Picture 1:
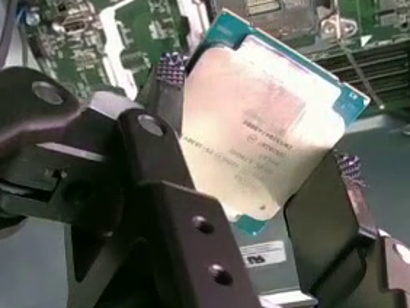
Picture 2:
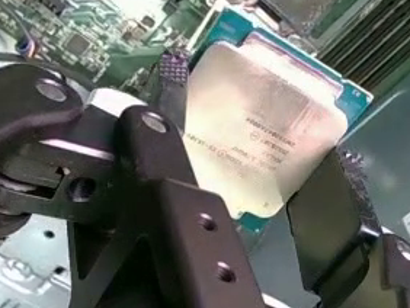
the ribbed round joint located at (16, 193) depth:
0.10 m
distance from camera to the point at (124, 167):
0.10 m
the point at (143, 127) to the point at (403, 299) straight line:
0.06 m
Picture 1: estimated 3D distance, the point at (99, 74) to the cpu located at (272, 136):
0.24 m
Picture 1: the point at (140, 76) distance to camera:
0.36 m
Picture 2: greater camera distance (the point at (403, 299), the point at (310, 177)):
the point at (310, 177)
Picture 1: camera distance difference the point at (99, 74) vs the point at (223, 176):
0.21 m
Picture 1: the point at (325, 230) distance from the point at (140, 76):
0.25 m
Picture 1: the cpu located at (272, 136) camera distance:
0.15 m
